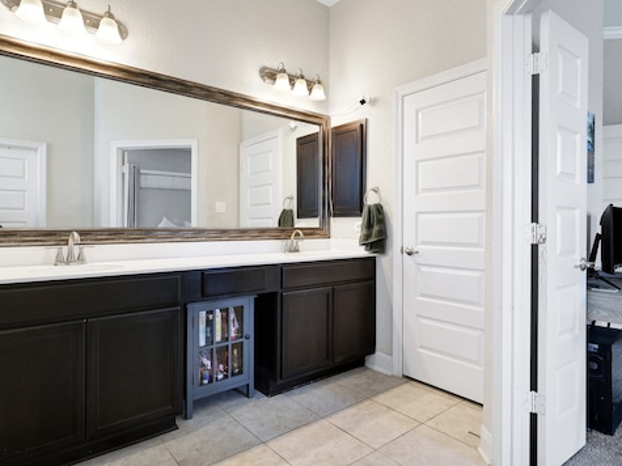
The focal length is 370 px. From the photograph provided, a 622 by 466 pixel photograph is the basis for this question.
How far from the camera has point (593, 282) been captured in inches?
88.1

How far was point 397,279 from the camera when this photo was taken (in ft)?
9.78

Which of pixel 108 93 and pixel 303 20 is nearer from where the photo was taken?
pixel 108 93

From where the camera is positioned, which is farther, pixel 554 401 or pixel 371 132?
pixel 371 132

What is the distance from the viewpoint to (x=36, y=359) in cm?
165

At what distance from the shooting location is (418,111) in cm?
282

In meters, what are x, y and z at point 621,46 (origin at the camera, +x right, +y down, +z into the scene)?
(3.03, -1.83, 3.74)

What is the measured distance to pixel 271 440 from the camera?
2.06 metres

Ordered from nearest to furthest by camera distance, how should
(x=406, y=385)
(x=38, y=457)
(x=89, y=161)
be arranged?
(x=38, y=457), (x=89, y=161), (x=406, y=385)

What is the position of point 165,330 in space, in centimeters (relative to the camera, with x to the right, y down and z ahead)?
(-79, 53, 203)

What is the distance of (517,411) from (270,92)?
271 centimetres

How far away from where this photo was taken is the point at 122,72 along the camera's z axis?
2.32 metres

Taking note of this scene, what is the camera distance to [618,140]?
4020mm

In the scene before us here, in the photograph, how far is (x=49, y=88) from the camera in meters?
2.09

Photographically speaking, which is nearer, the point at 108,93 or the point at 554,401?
the point at 554,401

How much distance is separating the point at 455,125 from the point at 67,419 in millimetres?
2817

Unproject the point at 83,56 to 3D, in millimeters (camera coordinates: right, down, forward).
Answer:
(-1363, -1053, 2168)

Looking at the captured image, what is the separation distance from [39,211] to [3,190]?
0.20 meters

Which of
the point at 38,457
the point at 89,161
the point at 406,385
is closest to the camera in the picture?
the point at 38,457

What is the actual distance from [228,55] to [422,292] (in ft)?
7.62

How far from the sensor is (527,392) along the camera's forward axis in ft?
5.86

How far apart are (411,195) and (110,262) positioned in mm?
2141

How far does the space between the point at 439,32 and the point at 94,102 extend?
2369 mm
